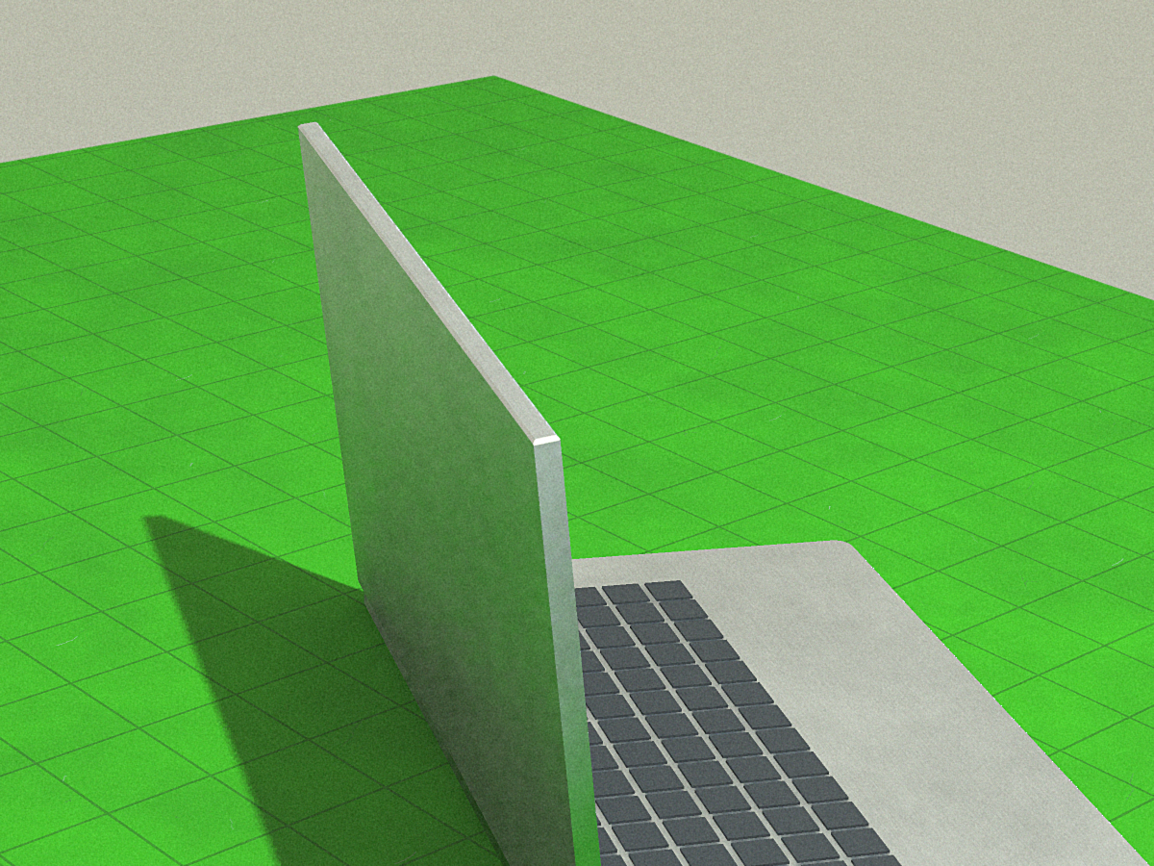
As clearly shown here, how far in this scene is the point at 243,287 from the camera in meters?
1.516

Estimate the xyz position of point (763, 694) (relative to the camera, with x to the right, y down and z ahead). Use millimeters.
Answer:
(73, 102, 1075)

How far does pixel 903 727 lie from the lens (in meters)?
1.058

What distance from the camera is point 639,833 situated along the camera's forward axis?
0.970 m

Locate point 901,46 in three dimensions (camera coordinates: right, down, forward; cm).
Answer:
(56.5, -67.2, 478.8)

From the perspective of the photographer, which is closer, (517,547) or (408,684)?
(517,547)

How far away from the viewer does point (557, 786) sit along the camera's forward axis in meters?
0.850

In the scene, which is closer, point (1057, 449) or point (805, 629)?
point (805, 629)

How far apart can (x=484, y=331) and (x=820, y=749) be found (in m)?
0.490

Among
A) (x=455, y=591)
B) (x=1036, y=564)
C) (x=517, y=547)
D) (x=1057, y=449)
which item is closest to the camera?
(x=517, y=547)

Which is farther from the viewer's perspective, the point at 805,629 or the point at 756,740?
the point at 805,629

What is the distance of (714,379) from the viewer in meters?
1.429

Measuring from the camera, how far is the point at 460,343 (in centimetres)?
86.0

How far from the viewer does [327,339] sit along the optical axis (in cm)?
110.9

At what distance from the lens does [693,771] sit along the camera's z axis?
1.014 m

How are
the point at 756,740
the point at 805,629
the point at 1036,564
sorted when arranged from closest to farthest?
1. the point at 756,740
2. the point at 805,629
3. the point at 1036,564

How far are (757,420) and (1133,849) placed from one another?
439 mm

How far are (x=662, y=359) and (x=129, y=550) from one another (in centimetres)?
36.5

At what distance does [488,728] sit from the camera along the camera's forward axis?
942 millimetres

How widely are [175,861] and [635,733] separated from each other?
0.184 metres

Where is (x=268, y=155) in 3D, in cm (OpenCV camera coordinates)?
(-19.6, -17.7, 175.1)

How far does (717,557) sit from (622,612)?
7.5 centimetres

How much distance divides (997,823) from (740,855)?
0.102 meters
